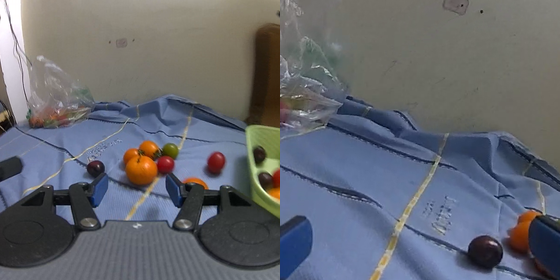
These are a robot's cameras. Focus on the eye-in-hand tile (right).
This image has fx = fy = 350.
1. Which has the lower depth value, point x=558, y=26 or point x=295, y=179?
Point x=295, y=179
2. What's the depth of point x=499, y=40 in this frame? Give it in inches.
18.8 inches
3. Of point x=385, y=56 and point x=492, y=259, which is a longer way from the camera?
Point x=385, y=56
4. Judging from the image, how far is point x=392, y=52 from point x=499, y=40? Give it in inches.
6.2 inches
